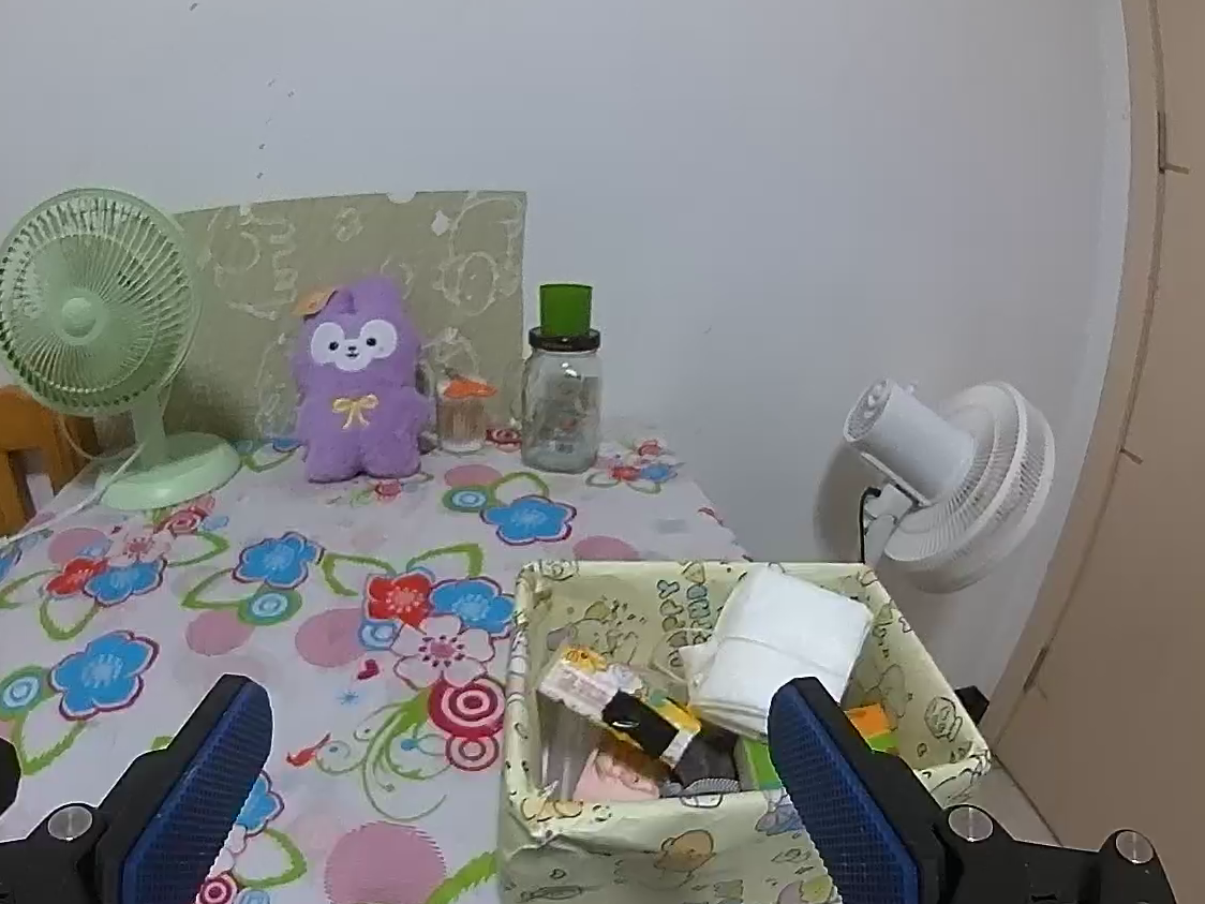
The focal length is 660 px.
**Question:** Would a person facing the camera need to reach to their left to get the green desk fan at [91, 297]?
**Answer:** no

**Question:** Which appears later when sweeping across the photo from left to right, the green desk fan at [91, 297] or the white fan at [966, 467]?
**Answer:** the white fan

**Question:** Seen from the camera, does reaching the white fan at [966, 467] from its left put the hand between the purple plush toy at [365, 413] and the white fan at [966, 467]?
**Answer:** yes

